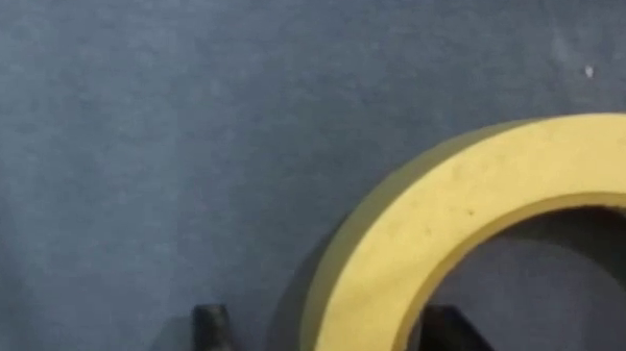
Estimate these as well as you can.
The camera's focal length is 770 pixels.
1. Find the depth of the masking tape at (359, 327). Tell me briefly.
150 mm.
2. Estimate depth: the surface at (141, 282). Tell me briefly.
Looks like 176 mm.
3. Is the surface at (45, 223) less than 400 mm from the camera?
yep
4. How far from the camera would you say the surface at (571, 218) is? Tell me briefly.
188 mm or so.
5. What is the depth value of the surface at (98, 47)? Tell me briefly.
172 mm, roughly.
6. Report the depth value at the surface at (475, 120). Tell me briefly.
Somewhere near 185 mm.
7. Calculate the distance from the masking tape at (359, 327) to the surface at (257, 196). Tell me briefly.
Looks like 44 mm.
